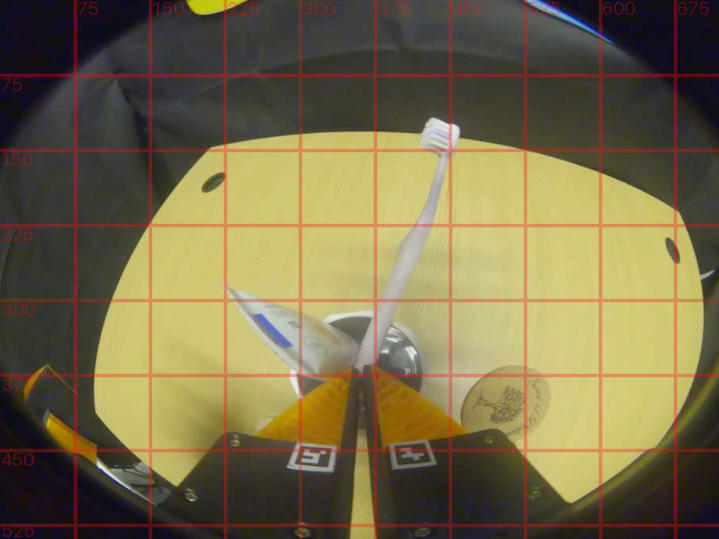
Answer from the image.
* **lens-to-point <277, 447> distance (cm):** 6
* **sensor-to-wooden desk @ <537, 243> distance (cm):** 24
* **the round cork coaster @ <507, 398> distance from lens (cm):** 17
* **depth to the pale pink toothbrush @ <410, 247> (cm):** 16
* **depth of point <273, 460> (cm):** 5
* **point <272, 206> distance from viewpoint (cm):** 35
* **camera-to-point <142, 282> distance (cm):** 33
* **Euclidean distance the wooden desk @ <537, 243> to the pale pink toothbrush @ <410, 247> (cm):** 19
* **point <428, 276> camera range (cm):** 25
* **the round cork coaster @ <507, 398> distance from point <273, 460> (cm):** 20
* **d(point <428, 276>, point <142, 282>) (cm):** 44
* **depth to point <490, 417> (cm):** 17
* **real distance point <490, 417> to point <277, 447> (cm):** 19
